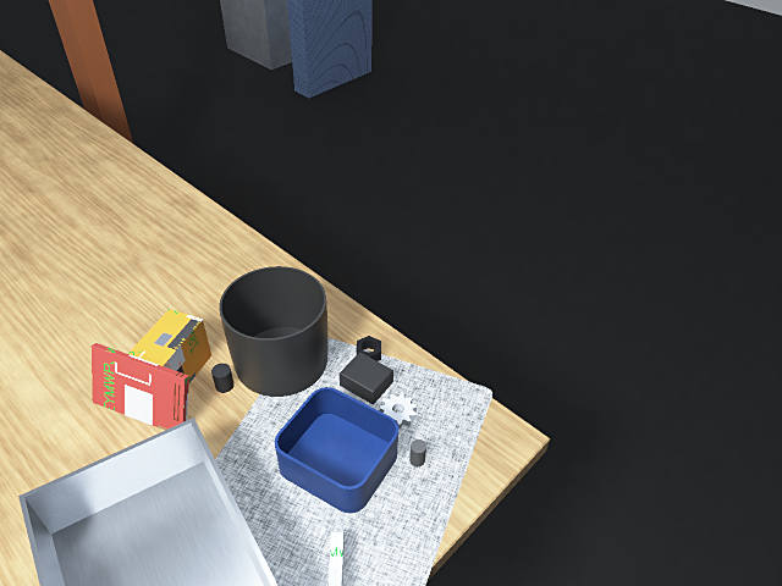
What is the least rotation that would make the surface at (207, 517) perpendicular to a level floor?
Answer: Approx. 90 degrees.
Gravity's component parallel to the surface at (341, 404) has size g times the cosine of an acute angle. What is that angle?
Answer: Approx. 0 degrees.
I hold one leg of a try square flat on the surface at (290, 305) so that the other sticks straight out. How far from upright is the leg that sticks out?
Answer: Approx. 88 degrees.
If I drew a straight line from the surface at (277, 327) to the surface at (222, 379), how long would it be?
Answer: Approx. 12 centimetres.
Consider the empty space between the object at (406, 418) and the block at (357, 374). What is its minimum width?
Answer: Approx. 1 centimetre.
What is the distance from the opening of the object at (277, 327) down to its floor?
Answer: Approx. 10 centimetres.
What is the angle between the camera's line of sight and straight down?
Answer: Approx. 47 degrees.
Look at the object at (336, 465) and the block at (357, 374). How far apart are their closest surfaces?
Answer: Approx. 3 centimetres.
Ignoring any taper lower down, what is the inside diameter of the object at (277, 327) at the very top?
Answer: Approx. 12 centimetres.
